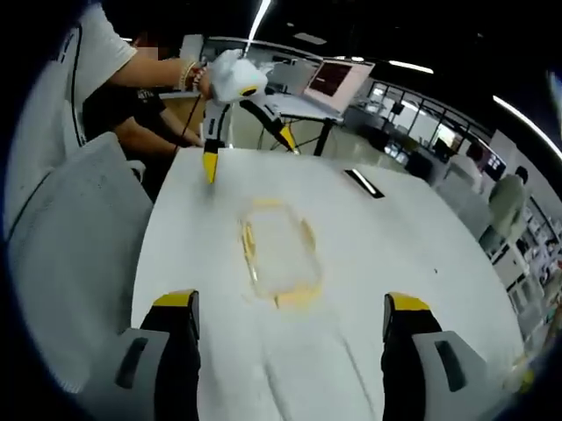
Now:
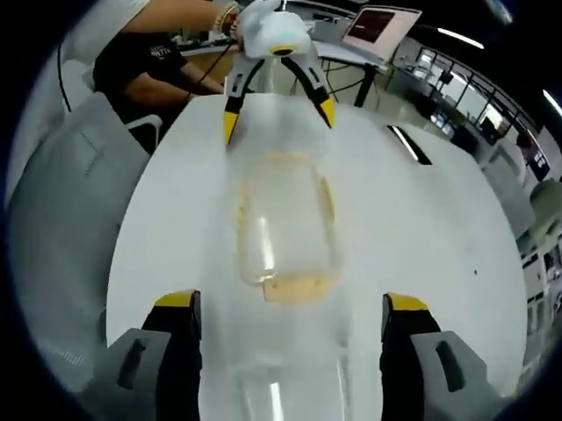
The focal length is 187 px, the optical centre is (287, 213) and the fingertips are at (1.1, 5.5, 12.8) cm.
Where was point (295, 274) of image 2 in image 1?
[291, 288]
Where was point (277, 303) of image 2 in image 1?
[281, 309]
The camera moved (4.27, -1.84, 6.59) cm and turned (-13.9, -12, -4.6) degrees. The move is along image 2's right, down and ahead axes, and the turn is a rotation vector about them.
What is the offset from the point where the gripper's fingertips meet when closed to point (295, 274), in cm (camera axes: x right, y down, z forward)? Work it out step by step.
Match in image 1: (291, 288)
Lens distortion: too large to triangulate
Depth by eye ≈ 18.3 cm
Right of the camera ≈ 0.8 cm
Down from the camera ≈ 6.2 cm
From the fingertips = (right, down, depth) − fingertips = (0.8, 6.2, 18.3) − (1.1, 5.5, 12.8) = (-0.3, 0.7, 5.5) cm
Is that point where the fingertips would close? no
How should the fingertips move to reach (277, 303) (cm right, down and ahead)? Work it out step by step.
Match in image 1: (281, 309)
Lens distortion: too large to triangulate
Depth by eye ≈ 16.6 cm
Right of the camera ≈ -1.0 cm
Down from the camera ≈ 8.7 cm
From the fingertips = (right, down, depth) − fingertips = (-1.0, 8.7, 16.6) − (1.1, 5.5, 12.8) = (-2.1, 3.2, 3.8) cm
Is that point where the fingertips would close? no
